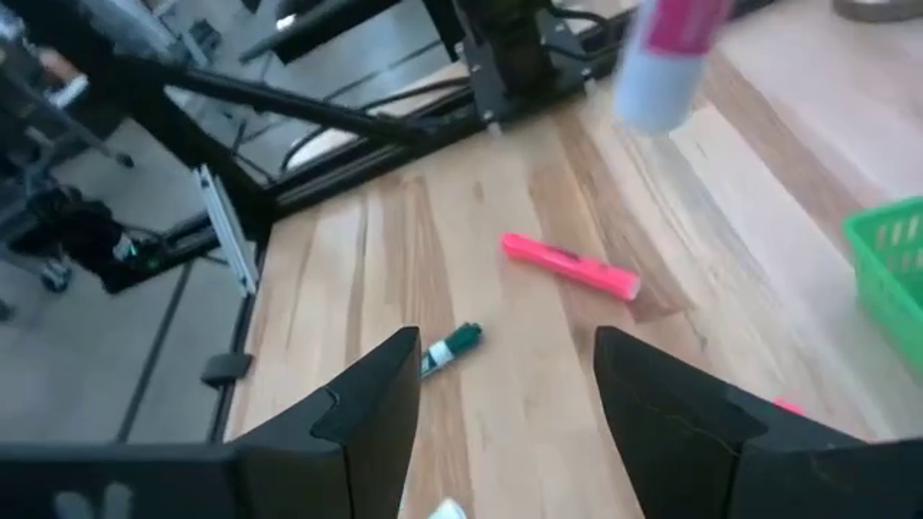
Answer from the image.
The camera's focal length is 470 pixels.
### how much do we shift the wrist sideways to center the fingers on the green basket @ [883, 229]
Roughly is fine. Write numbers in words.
Right two hundred eight millimetres

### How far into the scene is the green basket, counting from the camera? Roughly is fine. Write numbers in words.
Two hundred forty-one millimetres

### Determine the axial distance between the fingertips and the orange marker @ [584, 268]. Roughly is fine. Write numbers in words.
Two hundred twenty millimetres

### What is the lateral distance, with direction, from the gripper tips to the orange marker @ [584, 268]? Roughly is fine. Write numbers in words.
Right seventy-seven millimetres

